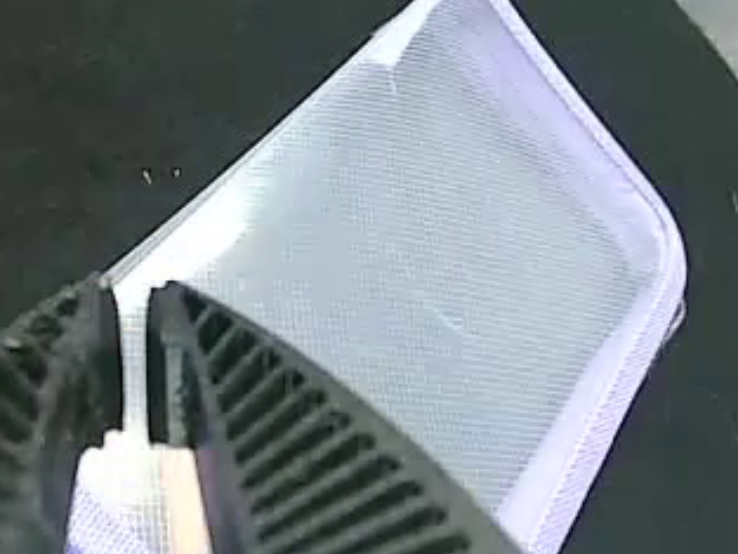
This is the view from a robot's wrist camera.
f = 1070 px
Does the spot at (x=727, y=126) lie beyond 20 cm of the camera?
Yes.
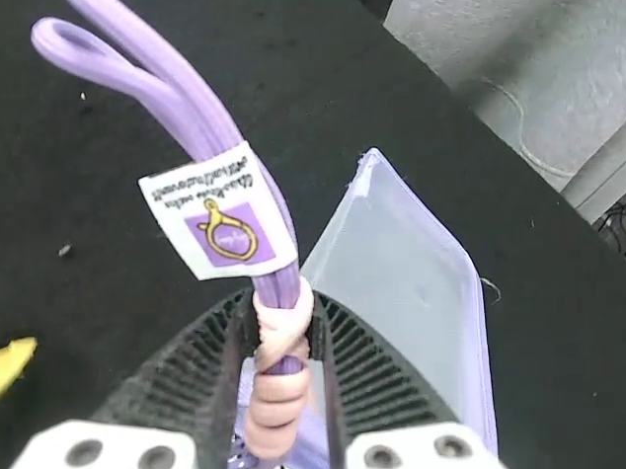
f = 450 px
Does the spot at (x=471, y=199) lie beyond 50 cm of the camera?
No.
